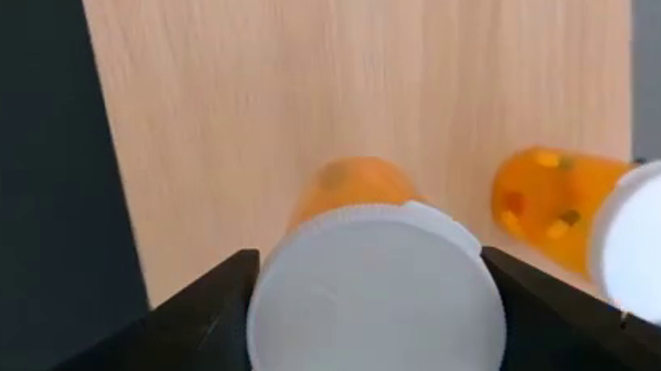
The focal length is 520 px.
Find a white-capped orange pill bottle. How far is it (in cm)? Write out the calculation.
Pixel: (371, 308)
Edges: (247, 325), (505, 325)
Span in pixels = 505 - 247 = 258 px
Physical span ~ 4.3 cm
Depth = focal length * physical span / span in pixels = 520 * 4.3 / 258 = 8.7 cm
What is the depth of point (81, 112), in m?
0.21
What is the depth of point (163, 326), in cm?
7.0
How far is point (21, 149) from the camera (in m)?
0.21
